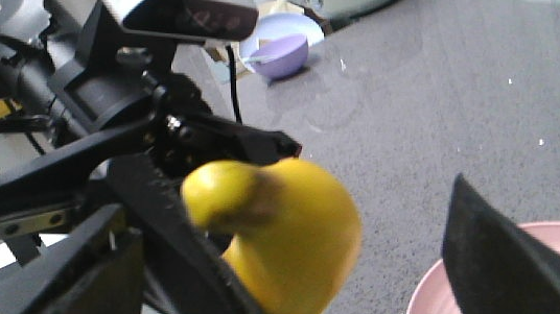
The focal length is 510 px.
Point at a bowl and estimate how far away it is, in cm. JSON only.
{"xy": [283, 55], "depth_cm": 98.5}
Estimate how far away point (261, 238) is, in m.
0.129
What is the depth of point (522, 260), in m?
0.084
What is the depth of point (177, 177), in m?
0.229
